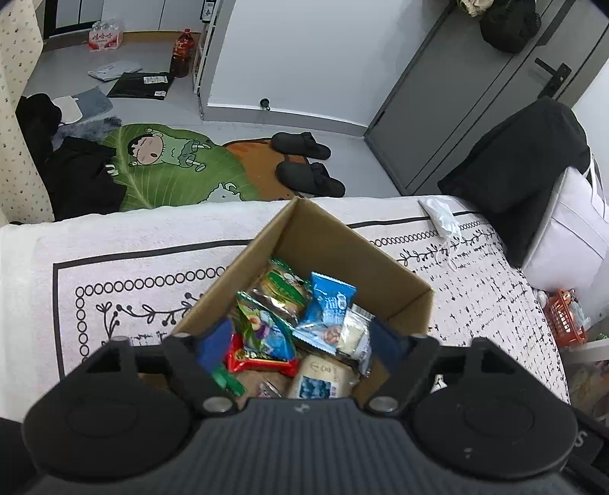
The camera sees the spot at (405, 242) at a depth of 40.0 cm.
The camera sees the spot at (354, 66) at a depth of 110.4 cm.
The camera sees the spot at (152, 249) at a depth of 25.7 cm.
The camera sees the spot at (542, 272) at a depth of 45.2 cm.
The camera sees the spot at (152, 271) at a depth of 24.7 cm.
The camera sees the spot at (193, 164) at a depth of 93.4 cm.
